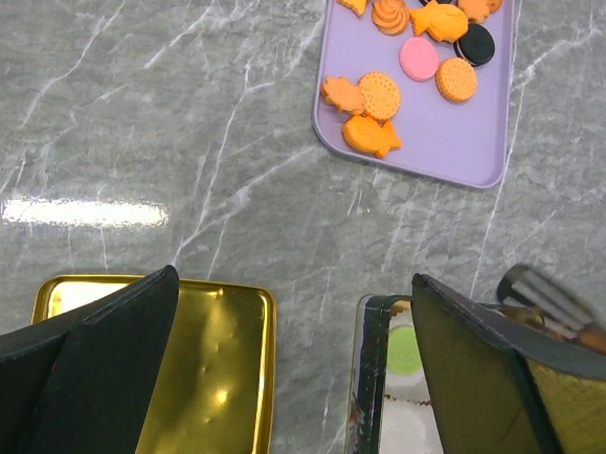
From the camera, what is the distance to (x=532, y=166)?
46.6 centimetres

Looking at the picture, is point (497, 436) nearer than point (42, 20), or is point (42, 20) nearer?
point (497, 436)

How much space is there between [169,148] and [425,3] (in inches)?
12.05

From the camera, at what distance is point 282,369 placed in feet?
1.141

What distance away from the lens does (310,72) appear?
15.18 inches

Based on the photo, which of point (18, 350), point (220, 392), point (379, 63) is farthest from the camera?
point (379, 63)

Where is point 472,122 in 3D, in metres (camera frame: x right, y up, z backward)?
(0.184, 0.113, -0.440)

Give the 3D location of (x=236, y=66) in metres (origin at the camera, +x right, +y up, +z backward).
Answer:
(-0.059, 0.142, -0.363)

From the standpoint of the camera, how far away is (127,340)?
0.361 ft

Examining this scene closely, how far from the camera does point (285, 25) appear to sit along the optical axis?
38.3 centimetres

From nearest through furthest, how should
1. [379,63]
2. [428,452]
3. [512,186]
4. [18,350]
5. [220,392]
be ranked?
[18,350] < [220,392] < [428,452] < [379,63] < [512,186]

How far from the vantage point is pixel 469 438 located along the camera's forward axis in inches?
3.71

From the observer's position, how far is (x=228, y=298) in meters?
0.335

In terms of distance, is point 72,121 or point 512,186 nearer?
point 72,121

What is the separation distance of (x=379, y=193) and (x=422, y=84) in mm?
129

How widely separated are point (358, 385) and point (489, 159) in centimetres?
27.7

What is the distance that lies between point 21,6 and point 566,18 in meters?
0.591

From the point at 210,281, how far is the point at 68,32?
0.224m

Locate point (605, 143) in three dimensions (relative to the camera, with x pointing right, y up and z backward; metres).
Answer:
(0.386, 0.106, -0.512)

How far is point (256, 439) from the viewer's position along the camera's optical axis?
0.331m

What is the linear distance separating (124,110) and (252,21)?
0.142 metres

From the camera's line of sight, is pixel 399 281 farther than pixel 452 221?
No

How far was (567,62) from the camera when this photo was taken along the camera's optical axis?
0.504 metres
